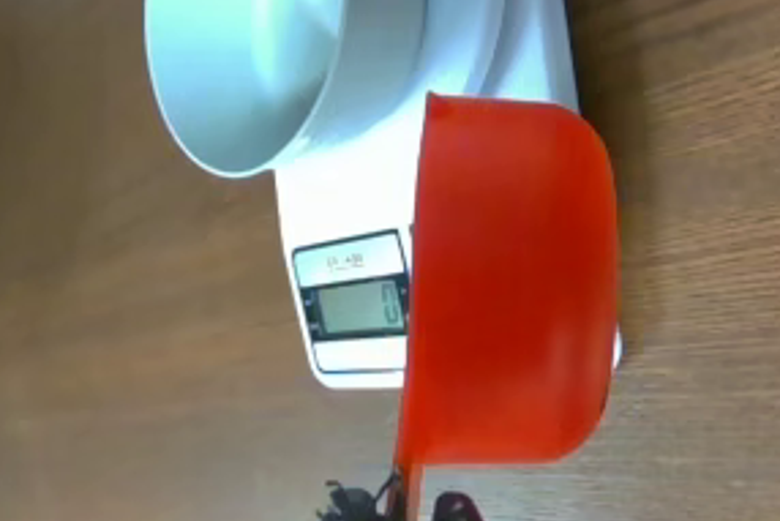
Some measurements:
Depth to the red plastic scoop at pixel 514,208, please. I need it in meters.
The red plastic scoop at pixel 514,208 sits about 0.098 m away.

